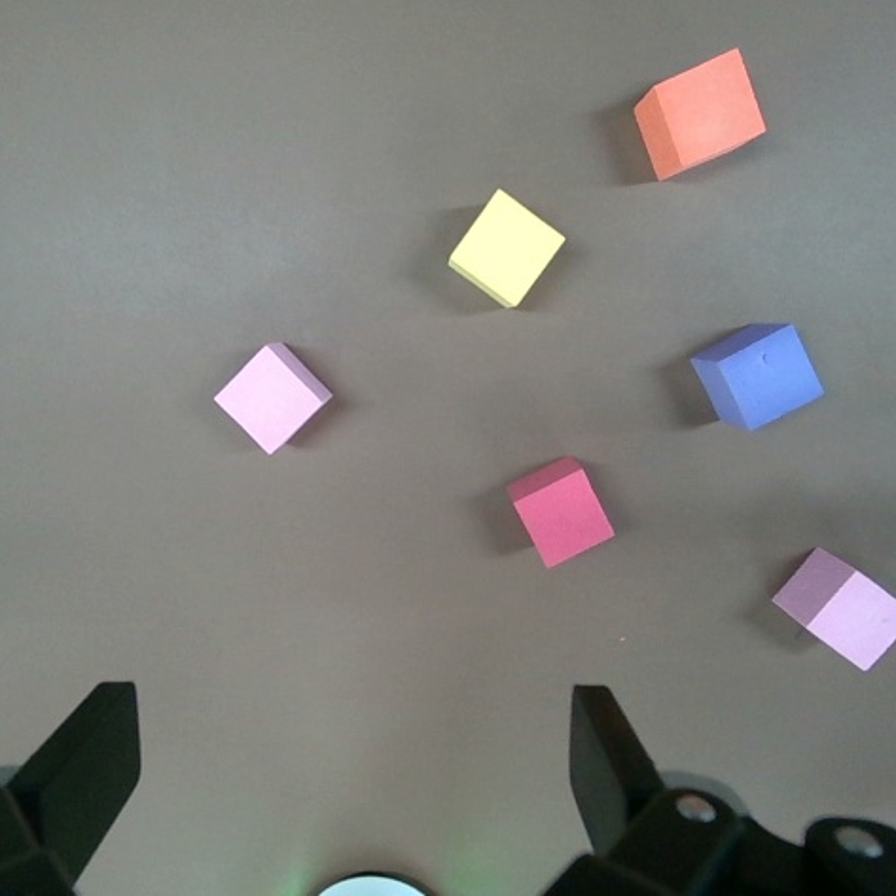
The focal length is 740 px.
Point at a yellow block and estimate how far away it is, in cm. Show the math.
Position in the image: (510, 243)
Endpoints: (479, 286), (531, 214)
Apparent size = √((531 - 479)² + (286 - 214)²) = 89 px
Physical size ≈ 6.3 cm
Depth = focal length · physical size / apparent size = 740 · 6.3 / 89 = 52.4 cm
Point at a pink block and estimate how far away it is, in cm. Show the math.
Position in the image: (273, 394)
Endpoints: (241, 425), (303, 366)
Apparent size = √((303 - 241)² + (425 - 366)²) = 86 px
Physical size ≈ 6.6 cm
Depth = focal length · physical size / apparent size = 740 · 6.6 / 86 = 56.8 cm
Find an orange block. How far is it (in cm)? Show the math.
Position in the image: (699, 114)
Endpoints: (681, 74), (716, 155)
Apparent size = √((716 - 681)² + (155 - 74)²) = 88 px
Physical size ≈ 6.2 cm
Depth = focal length · physical size / apparent size = 740 · 6.2 / 88 = 52.1 cm
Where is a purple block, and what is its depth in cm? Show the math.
Position in the image: (830, 597)
Endpoints: (820, 639), (866, 577)
Apparent size = √((866 - 820)² + (639 - 577)²) = 77 px
Physical size ≈ 6.0 cm
Depth = focal length · physical size / apparent size = 740 · 6.0 / 77 = 57.7 cm
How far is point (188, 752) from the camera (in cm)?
68.6
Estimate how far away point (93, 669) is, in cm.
67.5
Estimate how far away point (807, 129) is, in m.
0.568
